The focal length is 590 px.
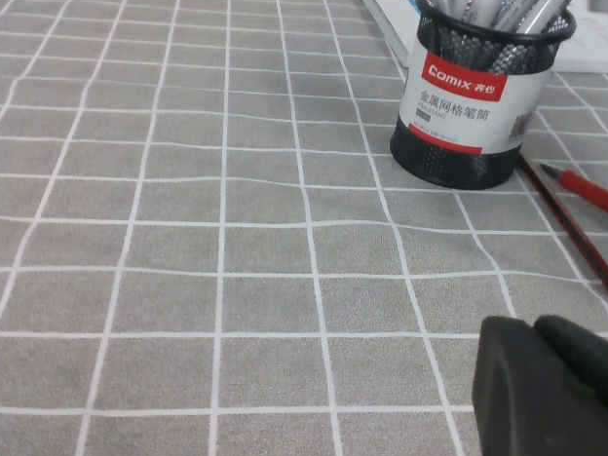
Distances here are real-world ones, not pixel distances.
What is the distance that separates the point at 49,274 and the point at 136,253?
1.66 inches

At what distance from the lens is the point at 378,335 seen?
0.875 feet

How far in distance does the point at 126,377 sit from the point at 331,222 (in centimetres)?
13.8

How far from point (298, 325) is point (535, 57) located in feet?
0.605

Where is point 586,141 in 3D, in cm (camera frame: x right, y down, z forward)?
(19.7, -6.0, 41.8)

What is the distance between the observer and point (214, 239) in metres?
0.317

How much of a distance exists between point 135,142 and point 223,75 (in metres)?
0.112

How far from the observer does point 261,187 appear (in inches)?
13.95

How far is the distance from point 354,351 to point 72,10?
45.8 cm

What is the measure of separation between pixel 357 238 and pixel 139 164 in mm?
147

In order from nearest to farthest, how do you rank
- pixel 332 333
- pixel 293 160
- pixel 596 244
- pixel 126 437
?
pixel 126 437 < pixel 332 333 < pixel 596 244 < pixel 293 160

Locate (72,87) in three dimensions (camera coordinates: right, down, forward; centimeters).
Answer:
(-17.1, -10.4, 44.4)

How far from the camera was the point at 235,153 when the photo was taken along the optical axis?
38.3 cm

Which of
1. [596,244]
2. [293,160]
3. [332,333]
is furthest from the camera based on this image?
[293,160]

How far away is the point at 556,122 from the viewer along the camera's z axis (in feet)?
1.438

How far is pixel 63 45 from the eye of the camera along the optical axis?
1.631ft

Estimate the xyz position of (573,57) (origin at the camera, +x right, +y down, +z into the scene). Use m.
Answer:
(0.233, -0.148, 0.516)

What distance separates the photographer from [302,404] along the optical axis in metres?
0.239

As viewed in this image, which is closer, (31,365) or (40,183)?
(31,365)

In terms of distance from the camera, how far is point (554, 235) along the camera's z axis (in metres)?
0.326

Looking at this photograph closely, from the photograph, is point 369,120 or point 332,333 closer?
point 332,333

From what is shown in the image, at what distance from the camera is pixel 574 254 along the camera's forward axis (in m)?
0.313

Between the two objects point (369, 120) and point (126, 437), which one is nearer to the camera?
point (126, 437)
